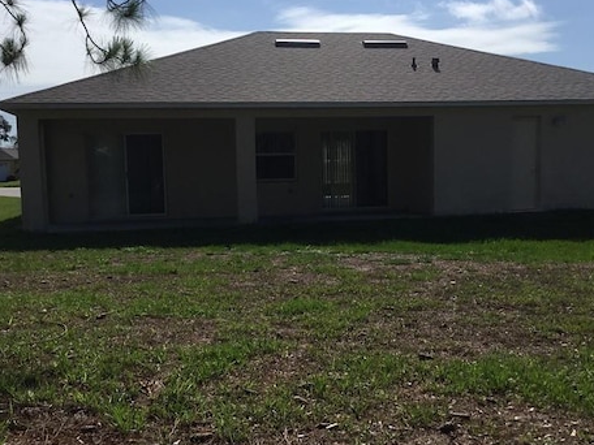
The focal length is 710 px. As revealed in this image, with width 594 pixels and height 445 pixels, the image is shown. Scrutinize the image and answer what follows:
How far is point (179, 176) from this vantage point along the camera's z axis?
15.2 m

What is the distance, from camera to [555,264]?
29.4 feet

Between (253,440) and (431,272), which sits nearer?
(253,440)

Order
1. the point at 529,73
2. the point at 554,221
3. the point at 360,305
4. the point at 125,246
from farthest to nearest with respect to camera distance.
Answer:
the point at 529,73
the point at 554,221
the point at 125,246
the point at 360,305

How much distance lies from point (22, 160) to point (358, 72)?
24.2ft

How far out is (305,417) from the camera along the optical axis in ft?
12.8

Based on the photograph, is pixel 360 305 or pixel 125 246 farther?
pixel 125 246

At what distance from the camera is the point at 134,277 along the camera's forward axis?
8391mm

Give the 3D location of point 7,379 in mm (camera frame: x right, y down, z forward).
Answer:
(-1823, 988, 4480)

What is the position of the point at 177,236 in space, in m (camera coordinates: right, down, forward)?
(-2.07, 0.24, 12.37)

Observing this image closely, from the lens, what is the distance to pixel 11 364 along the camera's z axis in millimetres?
4786

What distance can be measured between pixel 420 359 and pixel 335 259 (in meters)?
4.73

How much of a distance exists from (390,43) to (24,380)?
1557 cm

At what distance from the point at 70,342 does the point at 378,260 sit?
4.99m

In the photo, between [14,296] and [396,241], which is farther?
[396,241]

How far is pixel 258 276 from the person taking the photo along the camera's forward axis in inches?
328

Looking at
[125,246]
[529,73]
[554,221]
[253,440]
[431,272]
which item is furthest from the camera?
[529,73]

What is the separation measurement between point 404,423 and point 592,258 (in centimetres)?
658

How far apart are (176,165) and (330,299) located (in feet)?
29.4

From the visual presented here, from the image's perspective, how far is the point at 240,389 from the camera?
14.2ft

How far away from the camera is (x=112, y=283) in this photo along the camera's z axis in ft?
26.5

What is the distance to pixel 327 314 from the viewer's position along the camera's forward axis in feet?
20.4

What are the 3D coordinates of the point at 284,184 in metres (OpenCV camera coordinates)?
(-0.27, -0.86, 15.83)
